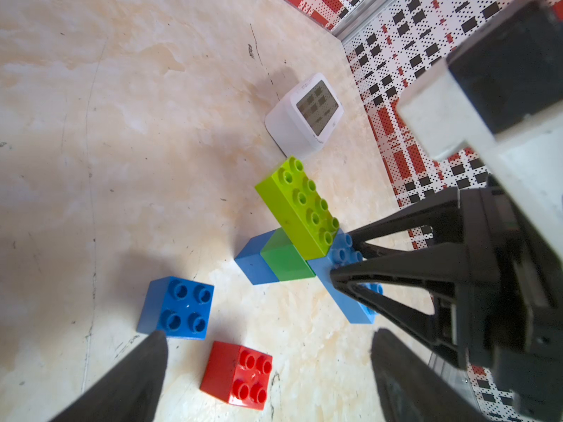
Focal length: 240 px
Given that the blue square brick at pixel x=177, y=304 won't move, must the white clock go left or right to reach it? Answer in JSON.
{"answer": "left"}
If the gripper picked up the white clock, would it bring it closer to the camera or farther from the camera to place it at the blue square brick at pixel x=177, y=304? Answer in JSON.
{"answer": "closer"}
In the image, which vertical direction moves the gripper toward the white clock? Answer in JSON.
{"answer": "up"}
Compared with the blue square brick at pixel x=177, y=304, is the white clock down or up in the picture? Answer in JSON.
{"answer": "up"}
